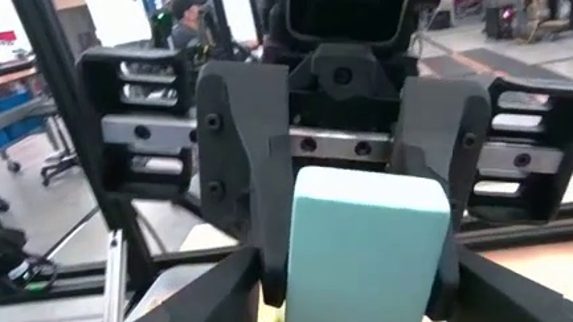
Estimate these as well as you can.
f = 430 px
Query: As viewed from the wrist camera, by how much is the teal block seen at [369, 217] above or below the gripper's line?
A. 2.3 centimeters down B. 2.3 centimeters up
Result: B. 2.3 centimeters up
